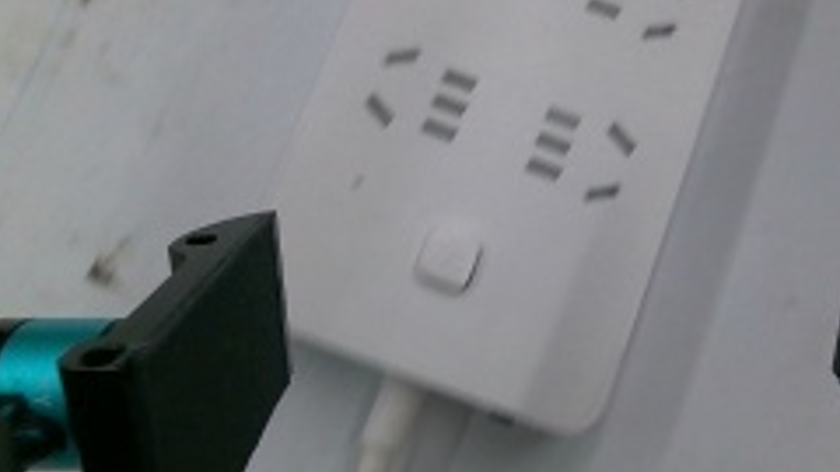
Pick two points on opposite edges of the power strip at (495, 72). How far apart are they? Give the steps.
True span ≈ 8.4 cm
Edges: (347, 23), (696, 139)
Span in the image = √((696 - 347)² + (139 - 23)²) = 368 px
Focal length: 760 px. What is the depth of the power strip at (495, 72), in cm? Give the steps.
Distance from the camera = focal length · true span / span in the image = 760 · 8.4 / 368 = 17.3 cm
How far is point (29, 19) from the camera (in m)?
0.201
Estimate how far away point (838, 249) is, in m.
0.202
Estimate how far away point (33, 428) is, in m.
0.074
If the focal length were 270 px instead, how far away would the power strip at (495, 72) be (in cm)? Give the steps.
Distance from the camera = focal length · true span / span in the image = 270 · 8.4 / 368 = 6.2 cm
